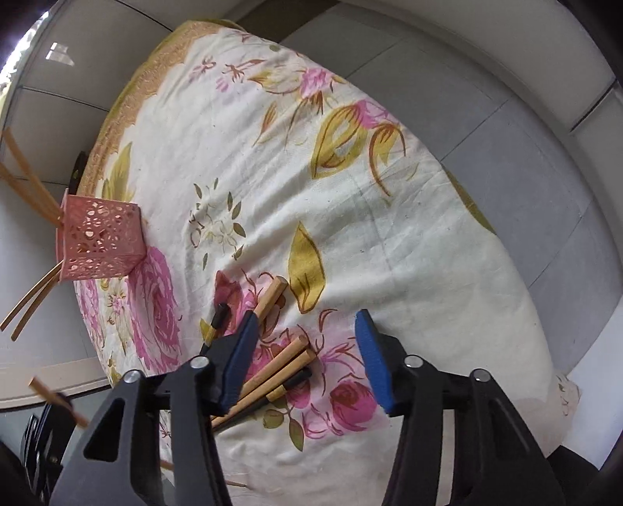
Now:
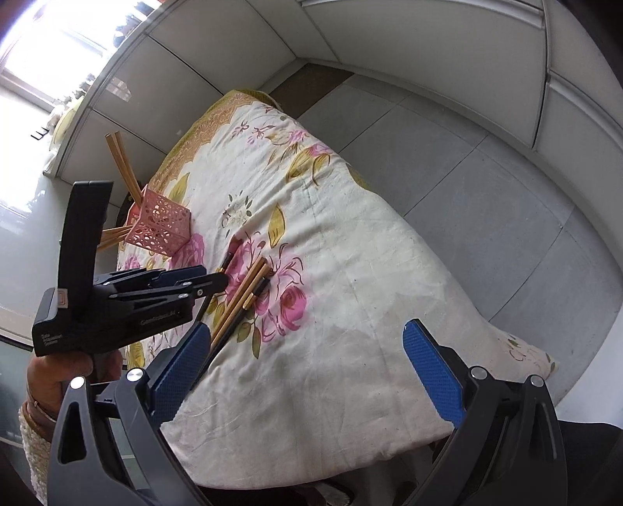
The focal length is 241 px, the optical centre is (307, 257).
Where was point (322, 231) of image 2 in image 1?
[409, 301]
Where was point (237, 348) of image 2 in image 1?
[266, 434]
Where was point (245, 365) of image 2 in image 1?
[283, 453]
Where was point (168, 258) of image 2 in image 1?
[124, 277]
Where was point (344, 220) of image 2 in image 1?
[450, 285]
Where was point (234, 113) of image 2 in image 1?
[190, 48]
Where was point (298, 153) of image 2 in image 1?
[326, 115]
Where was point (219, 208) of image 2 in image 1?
[182, 207]
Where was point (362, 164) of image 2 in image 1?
hidden
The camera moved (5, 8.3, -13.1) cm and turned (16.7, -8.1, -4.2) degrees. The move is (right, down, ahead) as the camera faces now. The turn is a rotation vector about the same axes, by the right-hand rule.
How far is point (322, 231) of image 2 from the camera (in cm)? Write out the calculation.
Match in image 1: (409, 301)
Lens distortion: too large to triangulate
Depth ≈ 22.7 cm
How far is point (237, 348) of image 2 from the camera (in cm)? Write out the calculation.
Match in image 1: (266, 434)
Lens distortion: too large to triangulate
Depth ≈ 24.3 cm
